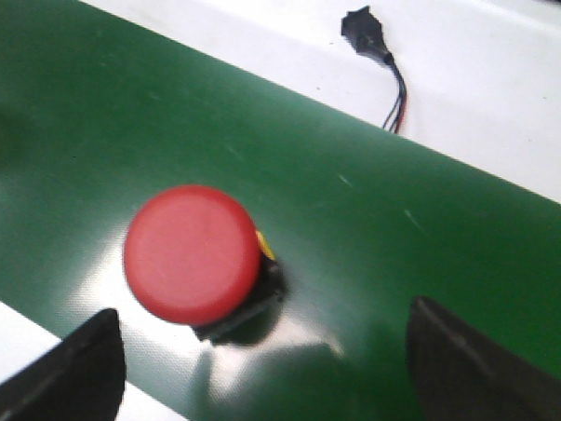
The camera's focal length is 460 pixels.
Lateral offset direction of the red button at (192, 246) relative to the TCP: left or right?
left
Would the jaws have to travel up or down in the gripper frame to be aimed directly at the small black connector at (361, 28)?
up
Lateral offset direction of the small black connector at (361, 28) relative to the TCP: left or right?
right
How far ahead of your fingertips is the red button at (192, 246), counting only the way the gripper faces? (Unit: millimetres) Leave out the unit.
6
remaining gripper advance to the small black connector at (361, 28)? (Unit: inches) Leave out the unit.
8.8
